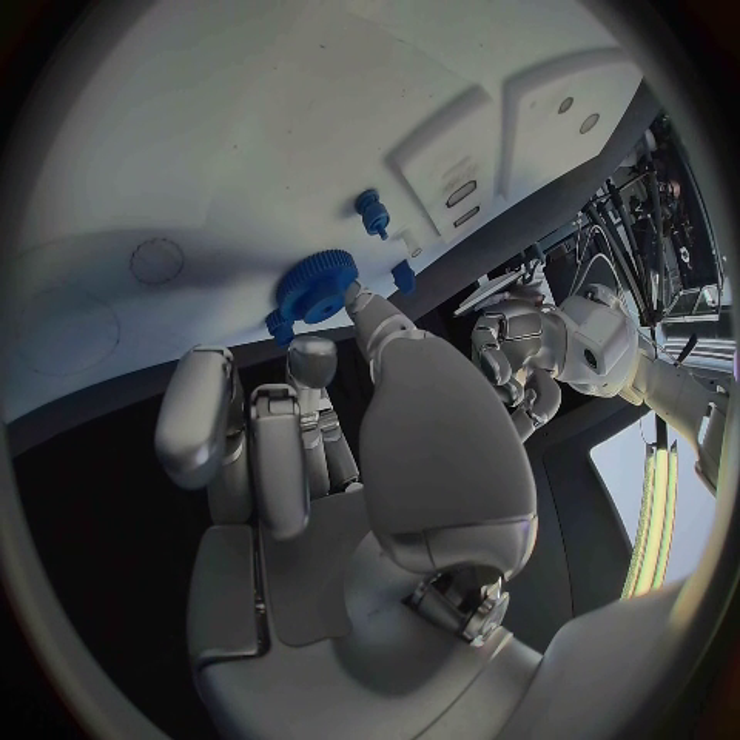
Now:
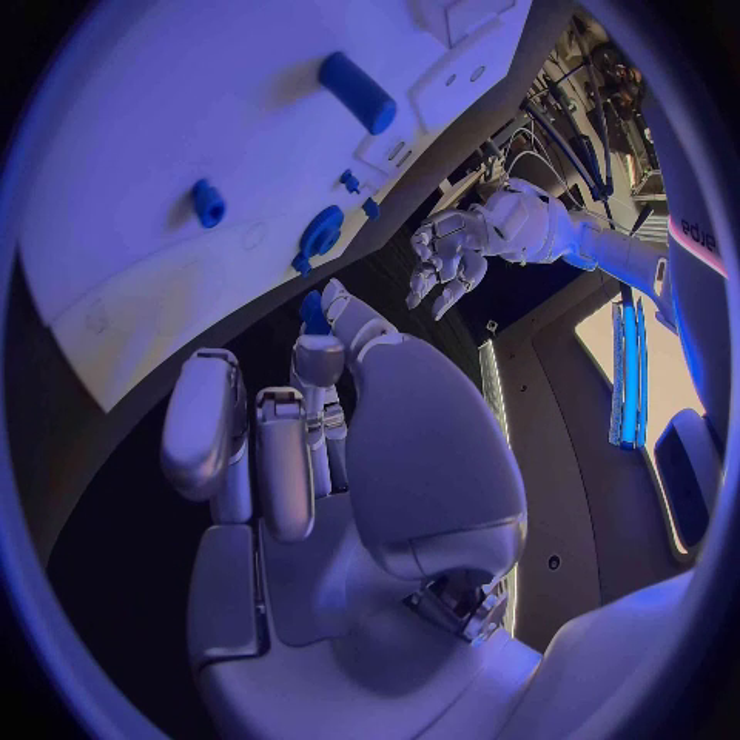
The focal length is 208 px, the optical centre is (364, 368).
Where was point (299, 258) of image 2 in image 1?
[276, 316]
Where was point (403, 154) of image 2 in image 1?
[467, 208]
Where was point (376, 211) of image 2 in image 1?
[411, 284]
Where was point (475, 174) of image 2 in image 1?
[514, 275]
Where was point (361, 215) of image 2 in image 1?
[388, 281]
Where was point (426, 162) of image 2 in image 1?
[483, 240]
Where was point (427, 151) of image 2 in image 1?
[491, 224]
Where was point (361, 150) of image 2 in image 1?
[405, 153]
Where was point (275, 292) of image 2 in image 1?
[246, 348]
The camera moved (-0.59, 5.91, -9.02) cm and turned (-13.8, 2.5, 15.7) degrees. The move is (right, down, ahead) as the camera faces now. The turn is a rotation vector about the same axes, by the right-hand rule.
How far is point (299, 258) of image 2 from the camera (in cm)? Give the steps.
Same point in image 1: (276, 316)
Lens distortion: too large to triangulate
Estimated depth ≈ 22.2 cm
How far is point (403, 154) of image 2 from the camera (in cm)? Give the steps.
Same point in image 1: (467, 208)
Lens distortion: too large to triangulate
Estimated depth ≈ 19.1 cm
